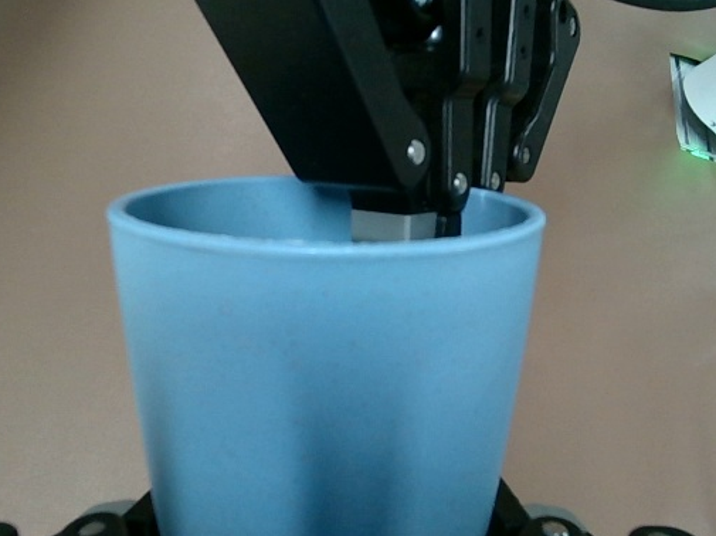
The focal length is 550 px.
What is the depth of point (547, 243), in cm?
60.4
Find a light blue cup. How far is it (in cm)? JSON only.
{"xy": [328, 380], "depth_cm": 8.4}
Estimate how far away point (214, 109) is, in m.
0.595
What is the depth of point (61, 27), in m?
0.591
